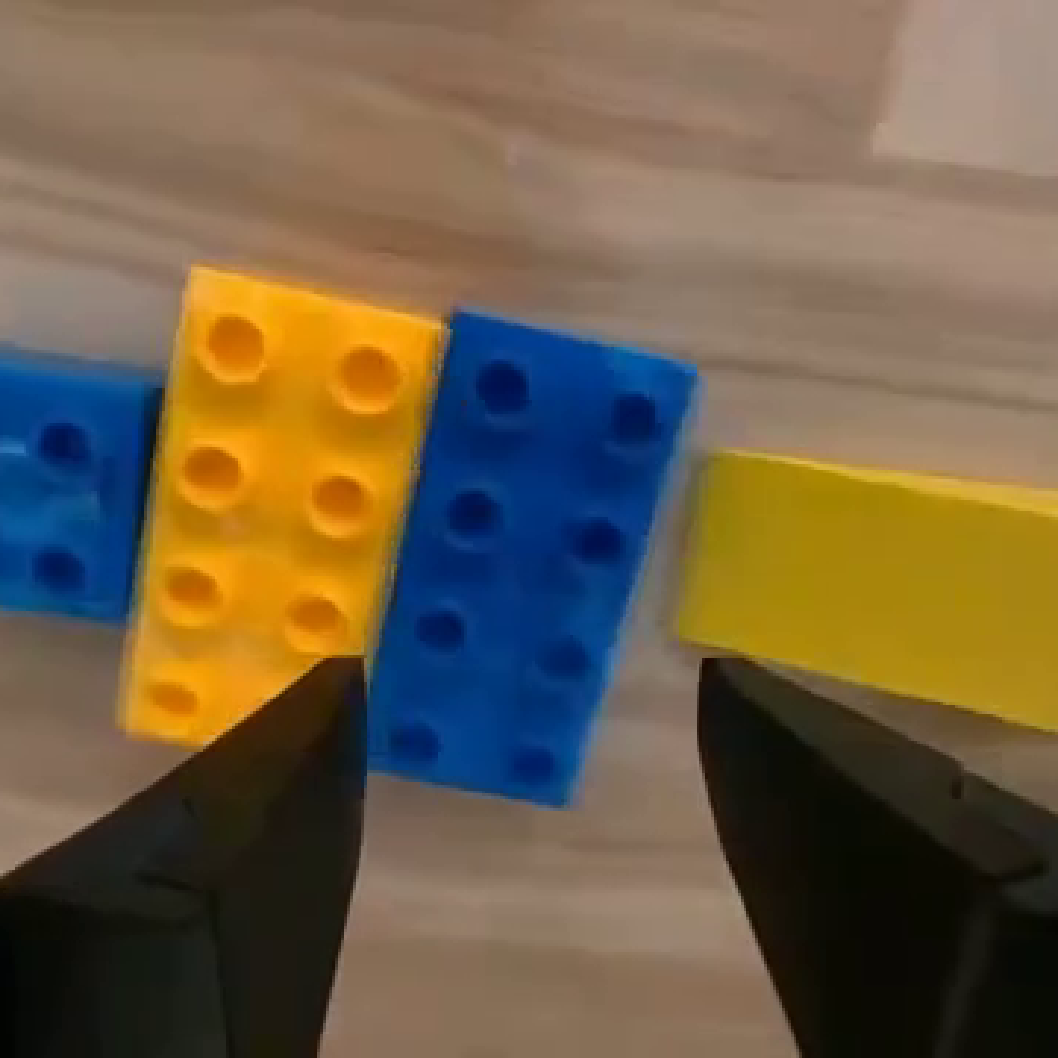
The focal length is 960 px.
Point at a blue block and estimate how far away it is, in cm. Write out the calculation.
Location: (559, 409)
Opposite edges: (472, 788), (576, 339)
Span in pixels = sqrt((576 - 472)**2 + (788 - 339)**2) = 461 px
Real span ~ 6.1 cm
Distance = focal length * real span / span in pixels = 960 * 6.1 / 461 = 12.7 cm
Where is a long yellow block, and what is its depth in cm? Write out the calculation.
Location: (1003, 601)
Opposite edges: (921, 695), (975, 481)
Span in pixels = sqrt((975 - 921)**2 + (695 - 481)**2) = 221 px
Real span ~ 3.1 cm
Distance = focal length * real span / span in pixels = 960 * 3.1 / 221 = 13.5 cm
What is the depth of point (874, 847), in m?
0.071
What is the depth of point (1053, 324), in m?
0.136
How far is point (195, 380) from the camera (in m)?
0.115
